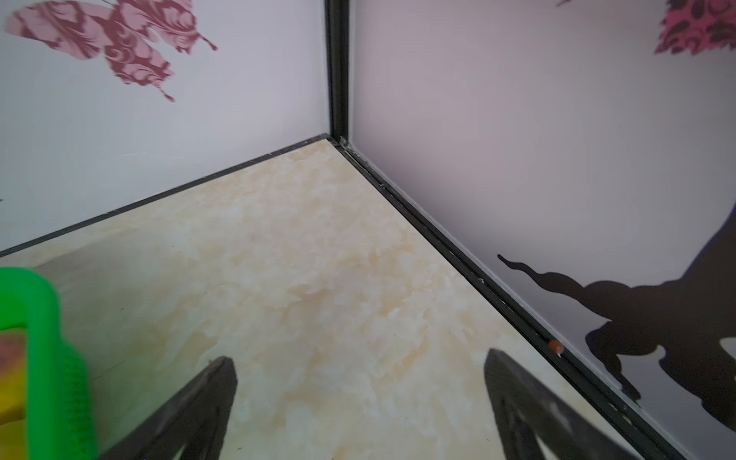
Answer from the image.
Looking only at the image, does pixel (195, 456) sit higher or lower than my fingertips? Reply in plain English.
Pixel (195, 456) is lower in the image.

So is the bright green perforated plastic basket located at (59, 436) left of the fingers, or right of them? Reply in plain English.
To bring the tool in line with the bright green perforated plastic basket located at (59, 436), nudge it left.

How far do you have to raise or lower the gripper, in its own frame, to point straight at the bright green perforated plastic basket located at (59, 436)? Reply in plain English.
In the gripper's frame, the bright green perforated plastic basket located at (59, 436)'s up/down displacement from the approach line is 11.2 centimetres down.

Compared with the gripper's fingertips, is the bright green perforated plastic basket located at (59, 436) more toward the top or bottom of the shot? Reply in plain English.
The bright green perforated plastic basket located at (59, 436) is nearer the bottom of the shot than the gripper's fingertips.

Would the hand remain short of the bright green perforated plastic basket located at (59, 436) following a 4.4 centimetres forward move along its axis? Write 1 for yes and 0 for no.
0

